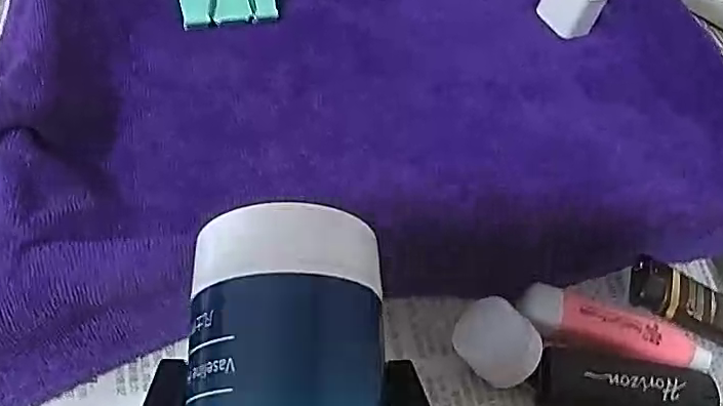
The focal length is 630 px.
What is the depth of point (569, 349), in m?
0.20
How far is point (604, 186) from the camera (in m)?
0.25
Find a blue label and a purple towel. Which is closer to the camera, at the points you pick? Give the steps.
Blue label: pixel (285, 364), depth ≈ 9.4 cm
Purple towel: pixel (410, 95), depth ≈ 25.8 cm
Compare the depths: 9.4 < 25.8
Answer: blue label
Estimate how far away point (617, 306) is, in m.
0.22
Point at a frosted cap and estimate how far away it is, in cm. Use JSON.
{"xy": [496, 340], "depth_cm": 18.3}
